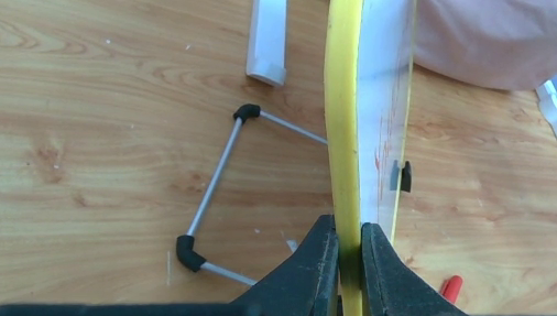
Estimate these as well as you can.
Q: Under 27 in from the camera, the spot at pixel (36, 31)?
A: yes
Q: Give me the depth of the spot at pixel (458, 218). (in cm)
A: about 47.3 cm
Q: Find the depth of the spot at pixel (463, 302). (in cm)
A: about 41.0 cm
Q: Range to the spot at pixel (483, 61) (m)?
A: about 0.558 m
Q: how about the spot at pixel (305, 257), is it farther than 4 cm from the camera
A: yes
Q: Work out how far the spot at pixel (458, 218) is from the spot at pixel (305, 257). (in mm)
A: about 410 mm
